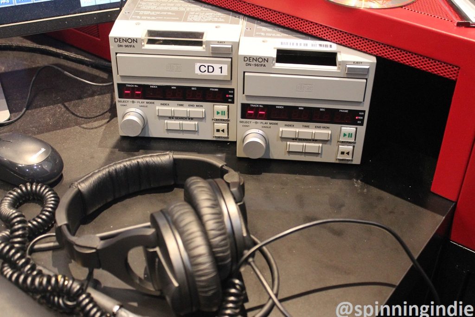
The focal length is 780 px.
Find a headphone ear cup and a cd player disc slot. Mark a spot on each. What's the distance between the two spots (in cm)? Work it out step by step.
Headphone ear cup: pixel (197, 255), depth ≈ 67.9 cm
Cd player disc slot: pixel (304, 86), depth ≈ 86.9 cm
Offset across the image ≈ 19.9 cm
Depth offset = 86.9 − 67.9 = 19.0 cm
Straight-line distance = √(offset across the image² + depth offset²) = √(19.9² + 19.0²) = 27.5 cm
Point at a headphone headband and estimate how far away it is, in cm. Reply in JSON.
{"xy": [124, 186], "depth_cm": 85.2}
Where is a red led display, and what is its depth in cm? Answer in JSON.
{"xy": [301, 114], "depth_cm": 89.1}
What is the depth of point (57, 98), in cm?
103.8
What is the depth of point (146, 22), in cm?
91.1
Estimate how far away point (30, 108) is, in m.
1.013
